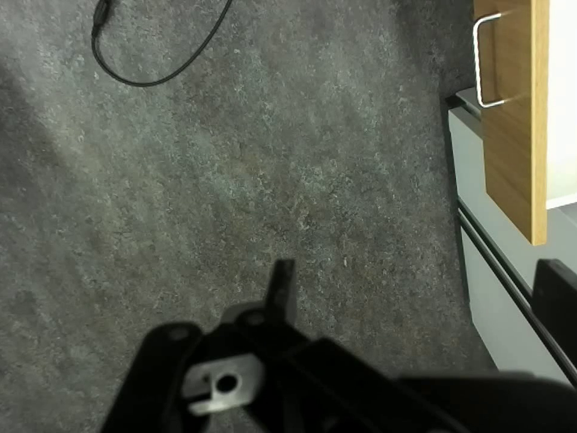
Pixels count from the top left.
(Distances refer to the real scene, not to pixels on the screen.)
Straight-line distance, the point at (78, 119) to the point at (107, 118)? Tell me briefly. Estimated: 0.09 m.
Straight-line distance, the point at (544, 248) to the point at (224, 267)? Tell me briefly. Estimated: 1.15 m.
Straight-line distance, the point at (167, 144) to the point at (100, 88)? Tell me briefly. Estimated: 0.24 m.
